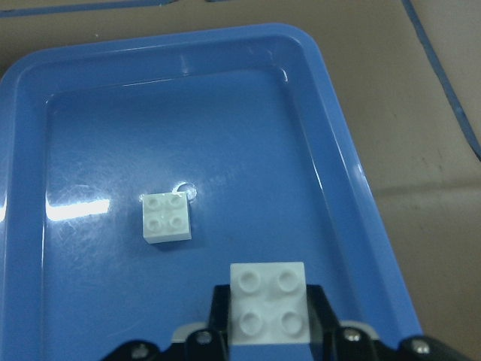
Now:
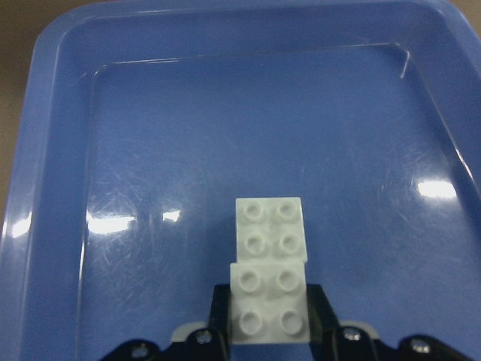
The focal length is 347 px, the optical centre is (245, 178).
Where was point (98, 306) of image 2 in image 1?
[55, 266]
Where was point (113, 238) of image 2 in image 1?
[64, 222]
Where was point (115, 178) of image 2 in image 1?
[64, 180]
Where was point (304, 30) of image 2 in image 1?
[204, 60]
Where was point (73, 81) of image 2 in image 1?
[29, 110]
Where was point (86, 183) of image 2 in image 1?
[44, 185]
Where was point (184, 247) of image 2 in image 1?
[112, 226]
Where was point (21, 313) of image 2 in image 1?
[3, 271]
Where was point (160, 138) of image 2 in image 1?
[96, 148]
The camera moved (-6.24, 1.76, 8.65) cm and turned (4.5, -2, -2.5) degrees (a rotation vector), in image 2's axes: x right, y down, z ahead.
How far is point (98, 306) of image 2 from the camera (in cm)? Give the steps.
Same point in image 1: (55, 266)
Lens distortion: small
With the camera's turn undone = (55, 266) rotated by (-4.5, 2, 2.5) degrees = (62, 285)
Shift in x = 62 - 98 = -36 px
Pixels from centre = 62 - 245 = -183 px
Depth = (focal length × move right - pixels from centre × move ahead) / shift = (347 × (-6.24) - (-183) × 8.65) / (-36) = (-2165.28 - (-1582.95)) / (-36) = -582.33 / (-36) = 16.2 cm
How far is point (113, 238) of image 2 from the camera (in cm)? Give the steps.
Same point in image 1: (64, 222)
Lens distortion: small
With the camera's turn undone = (64, 222) rotated by (-4.5, 2, 2.5) degrees = (75, 241)
Shift in x = 75 - 113 = -38 px
Pixels from centre = 75 - 245 = -170 px
Depth = (focal length × move right - pixels from centre × move ahead) / shift = (347 × (-6.24) - (-170) × 8.65) / (-38) = (-2165.28 - (-1470.5)) / (-38) = -694.78 / (-38) = 18.3 cm
